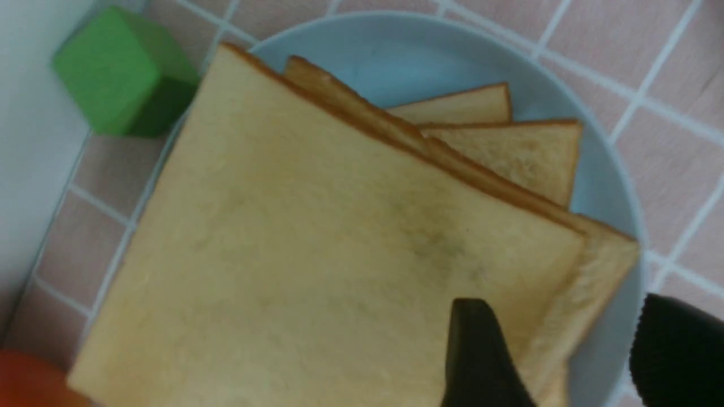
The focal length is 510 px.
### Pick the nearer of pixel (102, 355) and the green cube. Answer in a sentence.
It looks like pixel (102, 355) is nearer.

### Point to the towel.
I can't spot any towel.

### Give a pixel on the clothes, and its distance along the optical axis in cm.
I can't spot any clothes.

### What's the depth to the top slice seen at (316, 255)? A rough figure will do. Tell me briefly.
Estimated at 16 cm.

